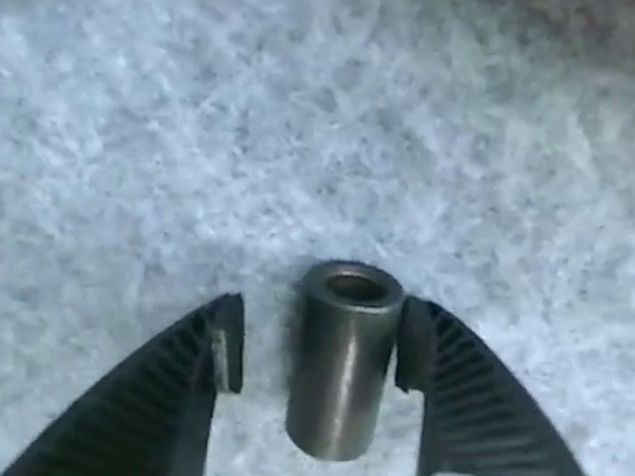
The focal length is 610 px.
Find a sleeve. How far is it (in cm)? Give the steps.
Location: (341, 385)
Endpoints: (315, 456), (359, 262)
Size in the image = sqrt((359 - 315)^2 + (456 - 262)^2) = 199 px
True size ≈ 3.8 cm
Distance = focal length * true size / size in the image = 610 * 3.8 / 199 = 11.6 cm
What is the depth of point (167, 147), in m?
0.10
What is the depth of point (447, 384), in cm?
9.4
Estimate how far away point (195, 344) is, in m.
0.10
